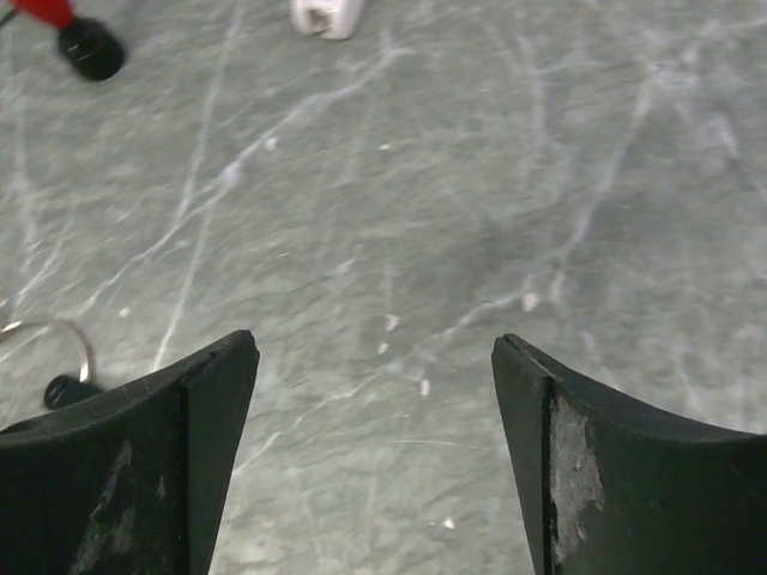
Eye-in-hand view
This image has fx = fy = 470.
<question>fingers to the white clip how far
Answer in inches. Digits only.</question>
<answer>10.1</answer>
